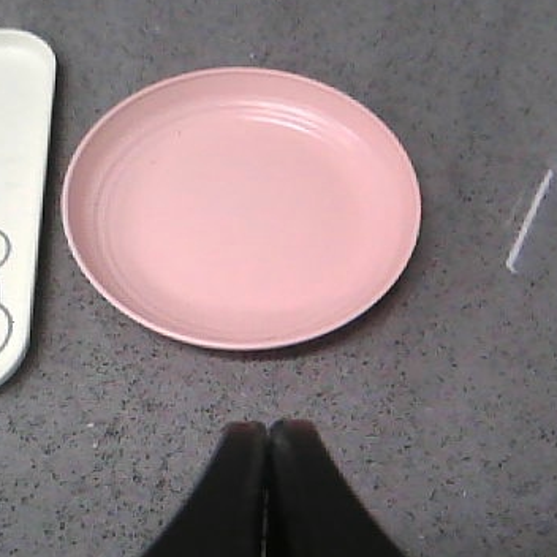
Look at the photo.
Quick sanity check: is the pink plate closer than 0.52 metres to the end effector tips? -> Yep.
